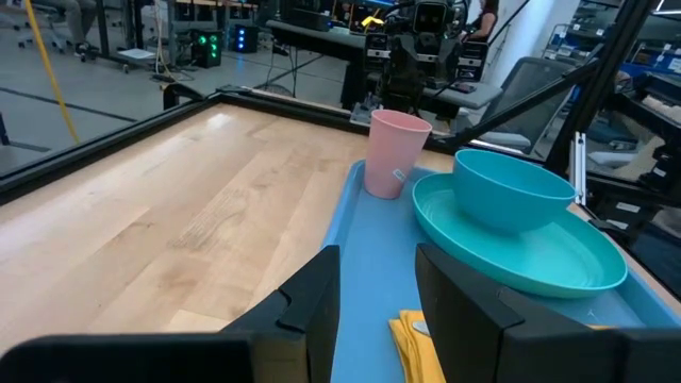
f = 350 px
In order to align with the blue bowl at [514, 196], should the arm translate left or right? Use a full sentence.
Relative to my fingers, the blue bowl at [514, 196] is on my right.
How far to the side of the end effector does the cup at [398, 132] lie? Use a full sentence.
The left-right offset of the cup at [398, 132] with respect to the end effector is 5.7 cm to the right.
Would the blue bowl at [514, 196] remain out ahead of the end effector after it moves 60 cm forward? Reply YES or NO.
NO
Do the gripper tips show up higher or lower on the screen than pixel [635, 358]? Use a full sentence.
The gripper tips are higher in the image.
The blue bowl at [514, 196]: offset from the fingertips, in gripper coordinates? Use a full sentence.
It's 17.8 cm to the right, 7.6 cm down and 26.1 cm forward.
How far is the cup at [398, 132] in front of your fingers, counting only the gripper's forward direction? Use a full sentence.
The along-axis distance from the fingertips to the cup at [398, 132] works out to 33.3 cm.
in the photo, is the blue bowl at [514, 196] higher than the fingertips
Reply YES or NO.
YES.
